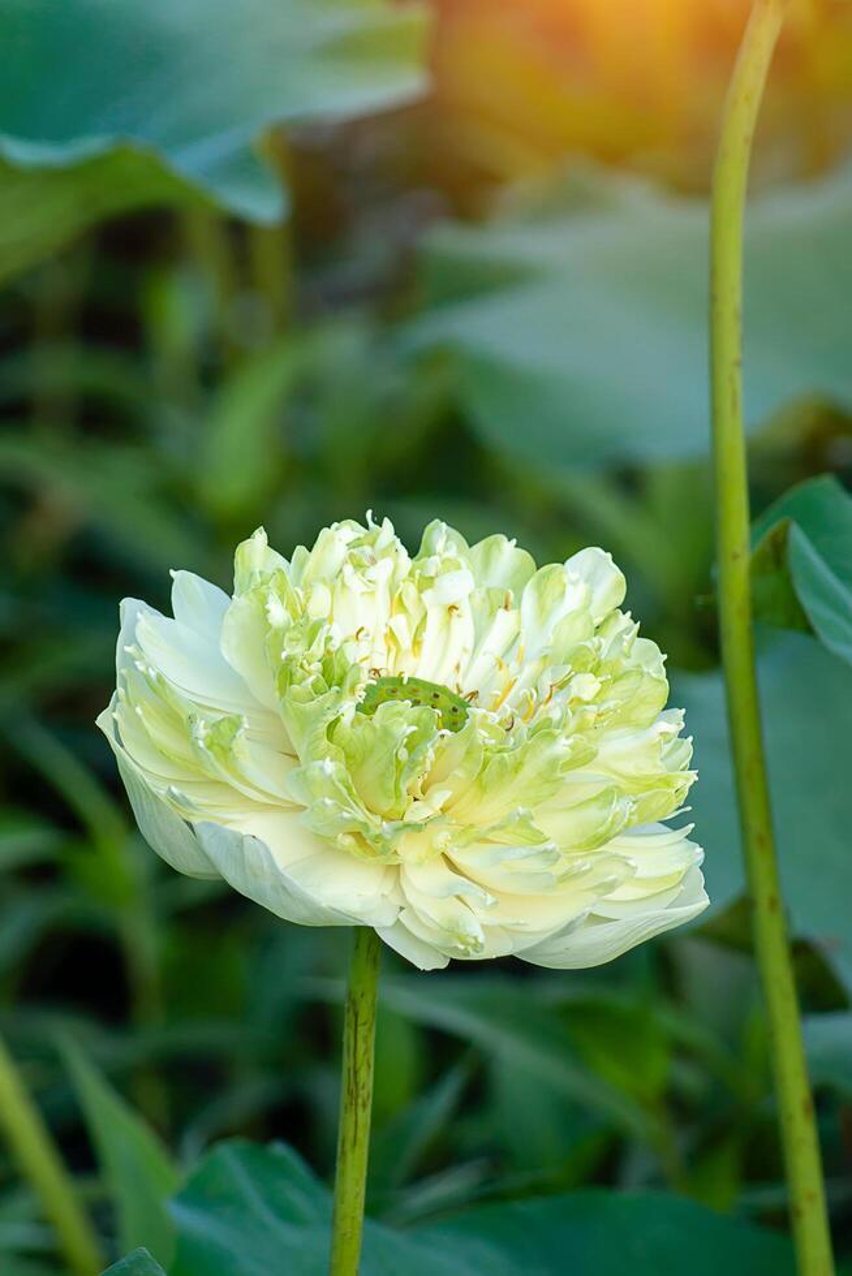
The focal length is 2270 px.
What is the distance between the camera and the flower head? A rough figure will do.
Around 577 millimetres.
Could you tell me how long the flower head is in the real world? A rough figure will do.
Around 154 millimetres.
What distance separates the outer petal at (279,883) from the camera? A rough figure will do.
Around 551 millimetres.
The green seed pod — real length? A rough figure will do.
Around 27 millimetres.
